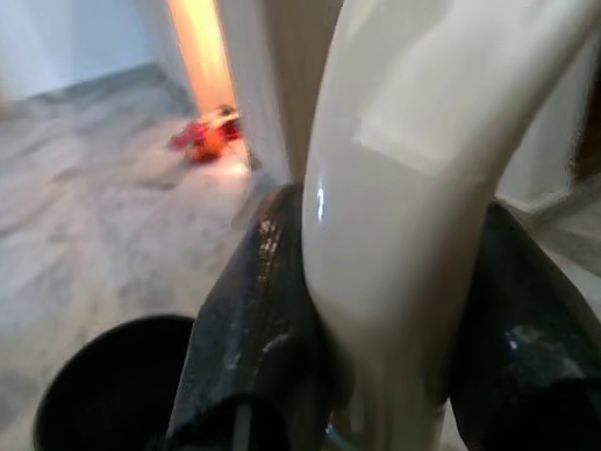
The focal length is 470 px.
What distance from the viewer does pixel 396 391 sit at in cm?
6.5

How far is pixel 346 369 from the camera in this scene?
0.214ft

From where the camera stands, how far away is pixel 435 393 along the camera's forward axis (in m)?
0.07

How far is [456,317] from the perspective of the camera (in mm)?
63

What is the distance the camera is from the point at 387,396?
66 millimetres

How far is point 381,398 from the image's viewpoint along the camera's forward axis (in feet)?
0.22

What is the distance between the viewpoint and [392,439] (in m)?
0.07

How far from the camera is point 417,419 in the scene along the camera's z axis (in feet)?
0.23

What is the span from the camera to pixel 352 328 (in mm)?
62
